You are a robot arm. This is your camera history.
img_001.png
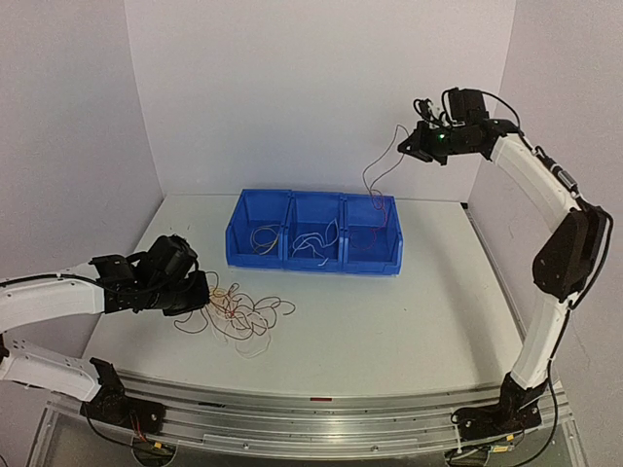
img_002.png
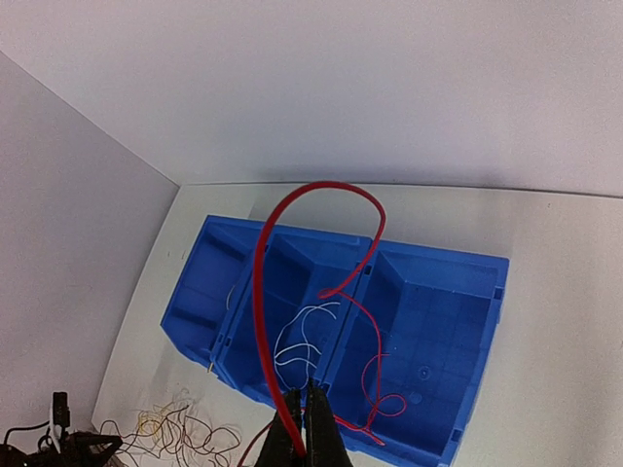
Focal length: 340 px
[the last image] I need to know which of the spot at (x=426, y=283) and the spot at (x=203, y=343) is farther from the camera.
spot at (x=203, y=343)
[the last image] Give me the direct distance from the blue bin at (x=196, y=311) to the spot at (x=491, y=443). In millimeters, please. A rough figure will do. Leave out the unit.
485
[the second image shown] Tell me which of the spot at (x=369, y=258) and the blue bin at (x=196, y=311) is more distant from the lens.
blue bin at (x=196, y=311)
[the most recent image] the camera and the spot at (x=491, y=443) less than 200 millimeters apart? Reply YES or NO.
NO.
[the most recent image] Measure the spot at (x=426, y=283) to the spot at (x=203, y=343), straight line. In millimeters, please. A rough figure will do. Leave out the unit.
390
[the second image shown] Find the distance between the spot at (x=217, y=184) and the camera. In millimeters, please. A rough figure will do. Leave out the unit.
782
